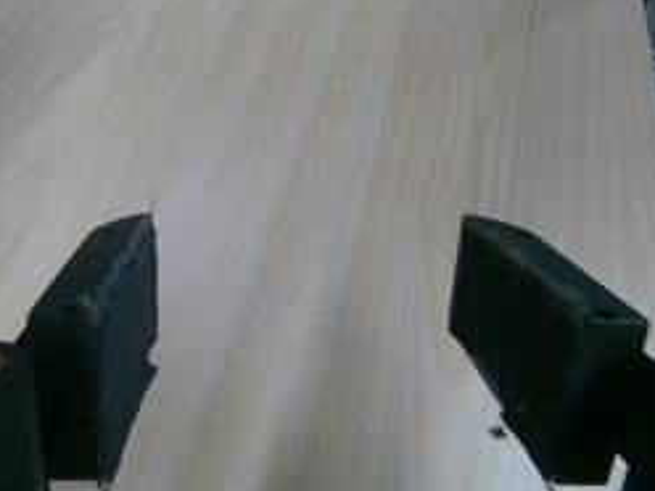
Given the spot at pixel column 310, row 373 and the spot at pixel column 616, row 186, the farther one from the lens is the spot at pixel column 616, row 186.
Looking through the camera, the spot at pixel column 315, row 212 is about 20.7 cm away.
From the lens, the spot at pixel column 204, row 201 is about 20.8 cm away.
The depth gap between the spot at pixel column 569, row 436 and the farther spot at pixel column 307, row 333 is 10.1 cm.
